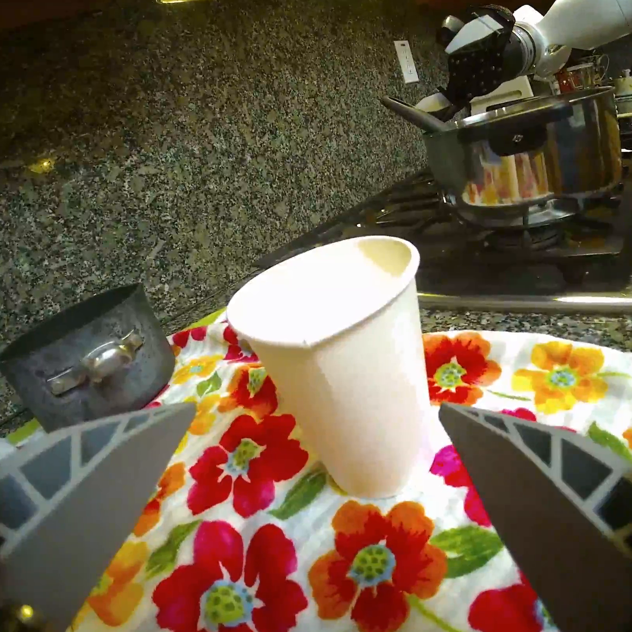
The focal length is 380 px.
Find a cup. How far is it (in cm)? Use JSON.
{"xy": [376, 413], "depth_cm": 14.6}
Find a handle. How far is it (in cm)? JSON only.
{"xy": [112, 356], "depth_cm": 18.7}
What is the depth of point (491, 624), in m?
0.112
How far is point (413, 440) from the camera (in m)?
0.167
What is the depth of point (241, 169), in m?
0.638
